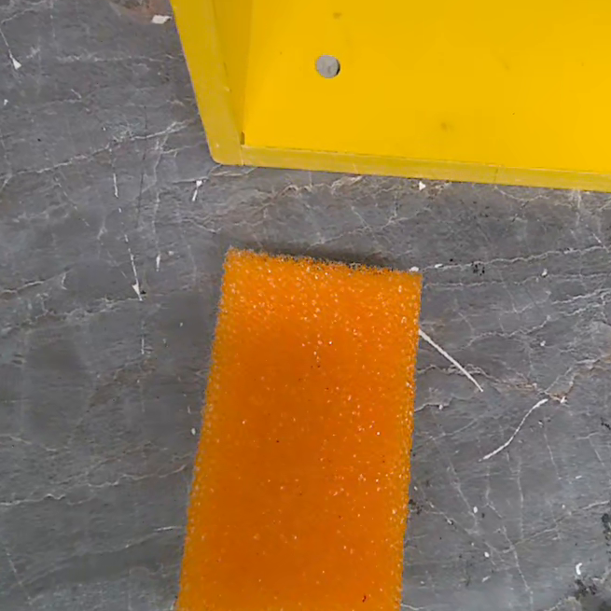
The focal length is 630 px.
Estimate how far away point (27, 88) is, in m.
0.25
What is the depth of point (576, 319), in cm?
24.5
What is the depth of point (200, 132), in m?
0.25
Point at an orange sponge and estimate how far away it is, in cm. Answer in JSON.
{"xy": [300, 481], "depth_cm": 19.8}
